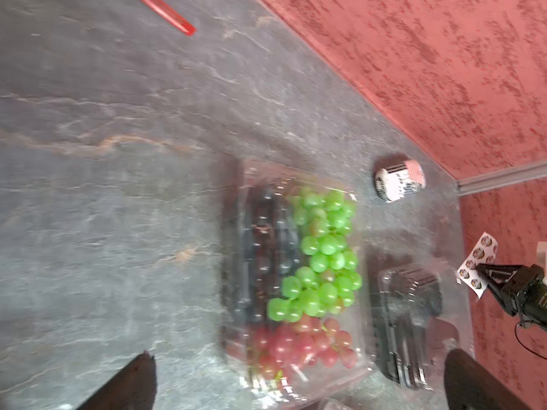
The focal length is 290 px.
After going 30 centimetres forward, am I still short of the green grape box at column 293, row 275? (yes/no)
No
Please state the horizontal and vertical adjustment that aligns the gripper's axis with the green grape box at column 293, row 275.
Left 0.7 centimetres, down 9.5 centimetres
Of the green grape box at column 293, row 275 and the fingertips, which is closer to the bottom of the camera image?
The fingertips
